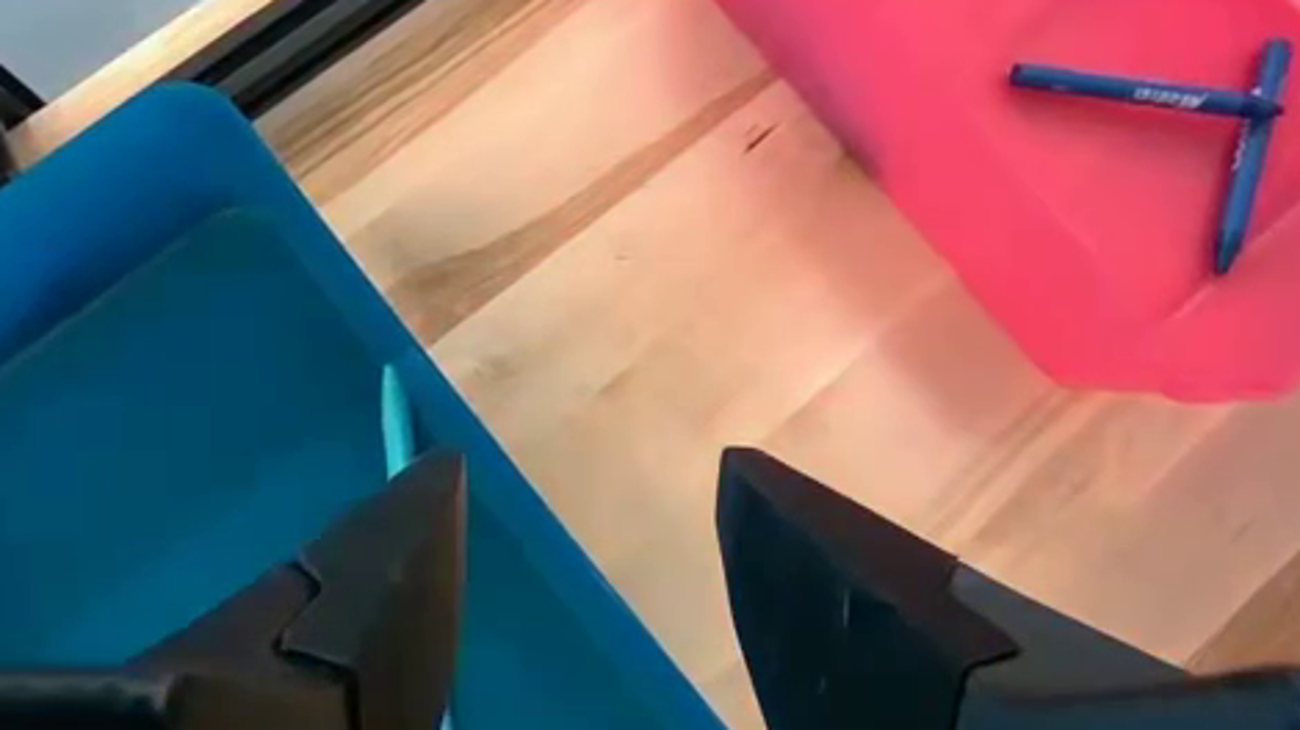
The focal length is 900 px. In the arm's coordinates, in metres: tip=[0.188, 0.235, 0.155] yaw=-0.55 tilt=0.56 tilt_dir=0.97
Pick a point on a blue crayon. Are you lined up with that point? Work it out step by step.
Blue crayon: at (1046, 78)
Spot straight below the gripper: (557, 510)
Offset right in the picture: about 0.172 m
Offset up in the picture: about 0.146 m
Picture right, in the arm's axes = (cos(yaw), sin(yaw)) = (cos(-0.55), sin(-0.55)) = (0.853, -0.523)
Picture up, in the arm's axes = (-sin(yaw), cos(yaw)) = (0.523, 0.853)
Move = offset right * picture right + offset up * picture up = 0.172 * (0.853, -0.523) + 0.146 * (0.523, 0.853) = (0.223, 0.035) m
New position = tip + move = (0.188, 0.235) + (0.223, 0.035) = (0.411, 0.270) m
Distance to move = sqrt(0.223^2 + 0.035^2) = 0.226 m
Lined up (within 0.02 m)? 0.226 >= 0.02, so no
